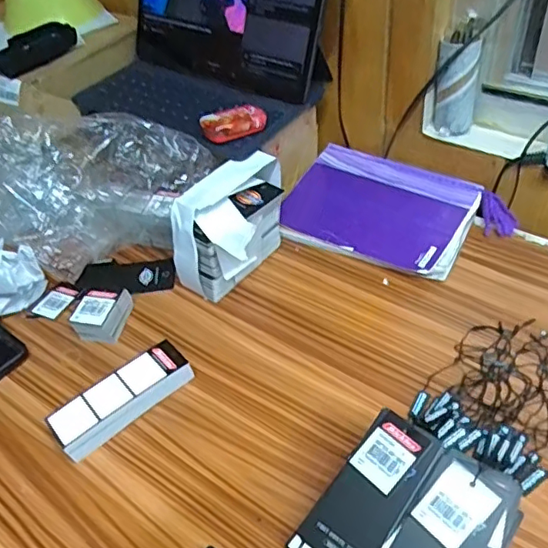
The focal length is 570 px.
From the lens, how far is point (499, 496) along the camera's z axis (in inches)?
14.68

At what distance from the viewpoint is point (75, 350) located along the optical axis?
21.77 inches

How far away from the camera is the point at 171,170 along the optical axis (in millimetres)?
576

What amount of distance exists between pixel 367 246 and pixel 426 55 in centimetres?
21.0

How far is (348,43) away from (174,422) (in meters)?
0.453

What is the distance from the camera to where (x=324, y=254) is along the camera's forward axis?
24.43 inches

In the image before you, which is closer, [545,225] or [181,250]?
[181,250]

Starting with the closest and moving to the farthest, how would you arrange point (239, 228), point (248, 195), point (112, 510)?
point (112, 510) < point (239, 228) < point (248, 195)

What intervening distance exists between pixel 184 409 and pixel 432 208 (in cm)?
34.4

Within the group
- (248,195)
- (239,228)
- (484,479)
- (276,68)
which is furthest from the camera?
(276,68)

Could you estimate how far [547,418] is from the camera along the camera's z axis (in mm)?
459

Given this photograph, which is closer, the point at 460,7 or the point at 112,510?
the point at 112,510

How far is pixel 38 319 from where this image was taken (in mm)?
595

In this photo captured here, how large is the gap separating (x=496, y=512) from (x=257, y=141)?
0.421 metres

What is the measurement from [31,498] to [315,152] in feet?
1.589

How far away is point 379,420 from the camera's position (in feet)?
1.365

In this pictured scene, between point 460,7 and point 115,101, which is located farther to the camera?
point 115,101

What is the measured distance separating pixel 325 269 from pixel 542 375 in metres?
0.231

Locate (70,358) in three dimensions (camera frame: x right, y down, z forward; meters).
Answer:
(-0.197, 0.082, 0.549)

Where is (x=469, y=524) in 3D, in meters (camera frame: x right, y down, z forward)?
(0.127, 0.162, 0.368)

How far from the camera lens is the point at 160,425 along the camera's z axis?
0.492 meters

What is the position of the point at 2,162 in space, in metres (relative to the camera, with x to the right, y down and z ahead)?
(-0.283, -0.116, 0.592)

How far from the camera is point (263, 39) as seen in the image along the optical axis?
64.6 cm
